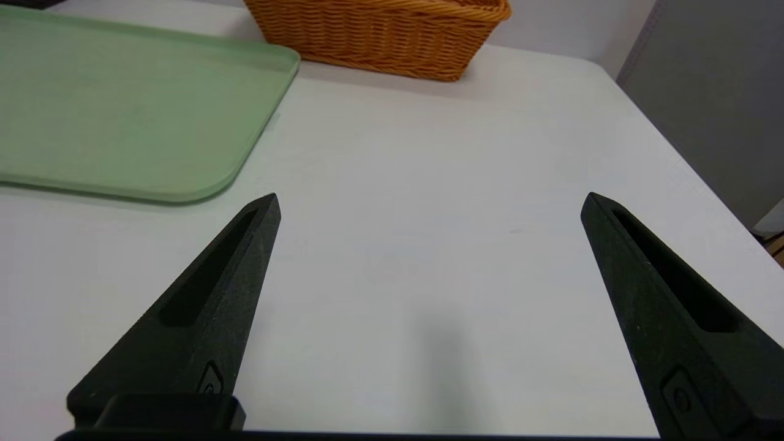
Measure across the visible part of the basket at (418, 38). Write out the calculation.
Real span ≈ 23.7 cm
Edge pixels: (267, 40), (484, 40)
Apparent span = 484 − 267 = 217 px
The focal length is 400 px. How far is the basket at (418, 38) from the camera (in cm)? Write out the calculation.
Depth = focal length × real span ÷ apparent span = 400 × 23.7 ÷ 217 = 43.7 cm
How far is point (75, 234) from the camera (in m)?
0.227
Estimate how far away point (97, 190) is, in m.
0.250
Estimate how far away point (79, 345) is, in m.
0.182
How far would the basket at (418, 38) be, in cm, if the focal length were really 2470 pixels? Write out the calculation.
Depth = focal length × real span ÷ apparent span = 2470 × 23.7 ÷ 217 = 269.8 cm
